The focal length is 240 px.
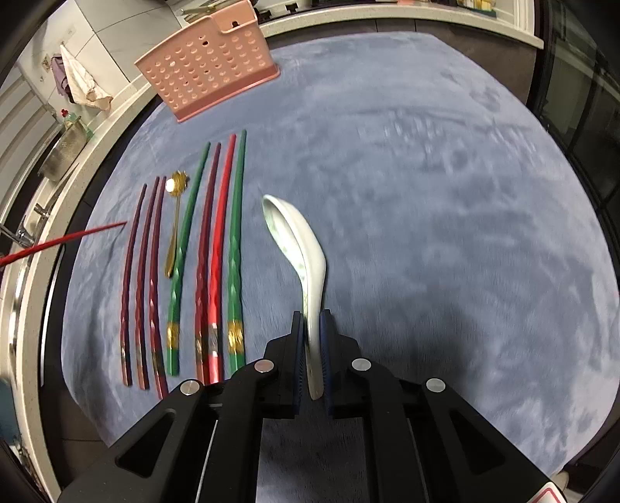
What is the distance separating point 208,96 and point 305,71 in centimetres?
15.2

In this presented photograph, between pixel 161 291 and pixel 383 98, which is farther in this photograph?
pixel 383 98

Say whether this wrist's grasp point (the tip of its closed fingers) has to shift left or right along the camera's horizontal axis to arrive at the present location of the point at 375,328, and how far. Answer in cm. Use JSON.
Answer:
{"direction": "right", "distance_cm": 3.2}

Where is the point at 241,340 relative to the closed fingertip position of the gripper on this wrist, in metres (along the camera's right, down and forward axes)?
(-0.043, 0.012, 0.005)

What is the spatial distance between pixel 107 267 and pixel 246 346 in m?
0.225

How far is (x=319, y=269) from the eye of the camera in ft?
0.443

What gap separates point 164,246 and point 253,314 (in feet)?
0.392

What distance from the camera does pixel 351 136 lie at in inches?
7.19

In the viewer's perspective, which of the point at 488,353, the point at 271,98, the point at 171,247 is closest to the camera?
the point at 488,353

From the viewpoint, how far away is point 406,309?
0.119m

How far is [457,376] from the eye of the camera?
3.79 inches

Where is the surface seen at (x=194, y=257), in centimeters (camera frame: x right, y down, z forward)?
(-9.3, -0.2, 17.4)

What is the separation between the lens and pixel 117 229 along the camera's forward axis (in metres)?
0.235

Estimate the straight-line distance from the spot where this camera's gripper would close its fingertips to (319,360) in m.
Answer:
0.020

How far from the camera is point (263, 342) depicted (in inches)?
5.24

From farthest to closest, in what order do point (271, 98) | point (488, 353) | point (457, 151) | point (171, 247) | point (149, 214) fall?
point (271, 98) > point (149, 214) > point (171, 247) > point (457, 151) > point (488, 353)

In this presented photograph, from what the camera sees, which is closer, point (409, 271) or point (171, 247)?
point (409, 271)

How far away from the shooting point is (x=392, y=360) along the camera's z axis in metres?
0.110

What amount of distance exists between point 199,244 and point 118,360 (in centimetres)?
14.5

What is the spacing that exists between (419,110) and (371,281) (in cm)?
17.8

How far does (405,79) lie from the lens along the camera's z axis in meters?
0.209

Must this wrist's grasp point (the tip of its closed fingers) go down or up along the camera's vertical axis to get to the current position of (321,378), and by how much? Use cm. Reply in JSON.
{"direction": "down", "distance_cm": 2.5}

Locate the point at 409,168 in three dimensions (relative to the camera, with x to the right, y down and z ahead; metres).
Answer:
(0.071, -0.067, 0.155)

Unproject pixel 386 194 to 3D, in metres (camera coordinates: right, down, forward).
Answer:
(0.050, -0.044, 0.151)

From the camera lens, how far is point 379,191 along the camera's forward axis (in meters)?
0.153

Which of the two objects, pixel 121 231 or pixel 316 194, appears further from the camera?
pixel 121 231

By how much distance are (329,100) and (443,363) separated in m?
0.256
